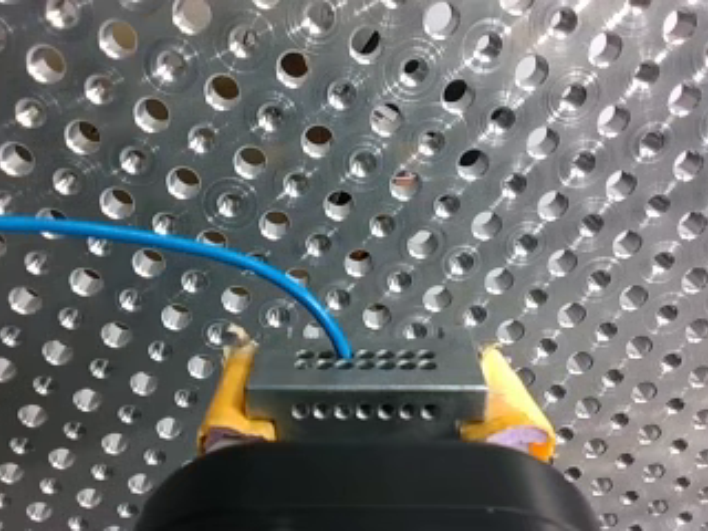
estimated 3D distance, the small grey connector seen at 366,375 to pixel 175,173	10.2 cm
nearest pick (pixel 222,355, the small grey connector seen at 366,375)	the small grey connector seen at 366,375
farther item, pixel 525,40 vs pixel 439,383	pixel 525,40
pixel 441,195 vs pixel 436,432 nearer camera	pixel 436,432
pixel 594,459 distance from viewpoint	24.6 cm
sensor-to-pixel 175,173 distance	19.0 cm
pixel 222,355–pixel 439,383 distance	12.0 cm
